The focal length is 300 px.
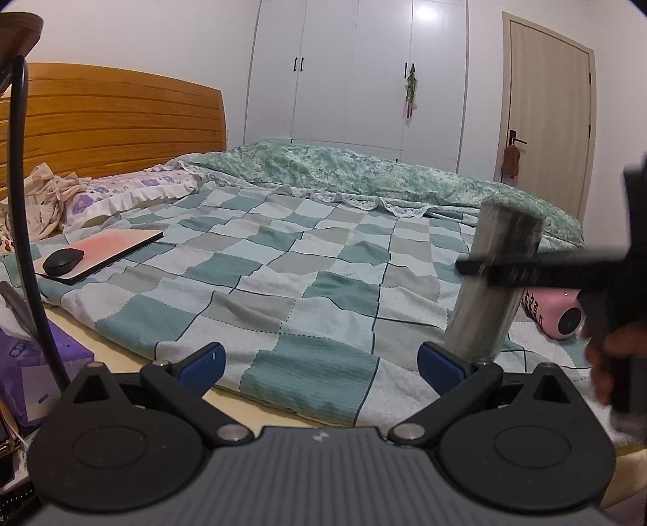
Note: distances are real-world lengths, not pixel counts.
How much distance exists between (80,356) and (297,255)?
0.417 meters

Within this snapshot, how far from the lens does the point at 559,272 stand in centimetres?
15.3

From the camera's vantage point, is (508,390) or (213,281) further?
(213,281)

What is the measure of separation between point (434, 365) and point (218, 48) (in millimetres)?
2363

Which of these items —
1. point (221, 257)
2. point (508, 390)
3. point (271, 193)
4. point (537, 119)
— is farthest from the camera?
point (537, 119)

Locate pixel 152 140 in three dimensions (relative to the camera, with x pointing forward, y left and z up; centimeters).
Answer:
(127.4, 87.6, 66.6)

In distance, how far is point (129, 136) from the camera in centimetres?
111.5

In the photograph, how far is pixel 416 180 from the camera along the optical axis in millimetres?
1095

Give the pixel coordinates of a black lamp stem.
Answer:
(24,226)

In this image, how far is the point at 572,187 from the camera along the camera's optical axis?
177.2 centimetres

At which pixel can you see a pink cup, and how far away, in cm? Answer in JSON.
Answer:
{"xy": [560, 314], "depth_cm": 32.9}

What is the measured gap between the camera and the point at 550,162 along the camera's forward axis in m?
1.775

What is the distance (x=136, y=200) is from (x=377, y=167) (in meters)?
0.916

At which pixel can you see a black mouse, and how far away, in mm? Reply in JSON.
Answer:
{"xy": [63, 261], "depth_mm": 358}

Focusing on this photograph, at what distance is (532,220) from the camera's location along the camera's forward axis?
0.643 feet

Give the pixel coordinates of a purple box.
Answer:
(37, 364)

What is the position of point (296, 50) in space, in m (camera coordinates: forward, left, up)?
(1.964, 0.211, 1.770)

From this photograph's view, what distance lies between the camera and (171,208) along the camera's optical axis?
0.829 metres

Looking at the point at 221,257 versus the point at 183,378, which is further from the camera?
the point at 221,257

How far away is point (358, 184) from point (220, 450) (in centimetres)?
113.6

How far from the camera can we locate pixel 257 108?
2.221 metres
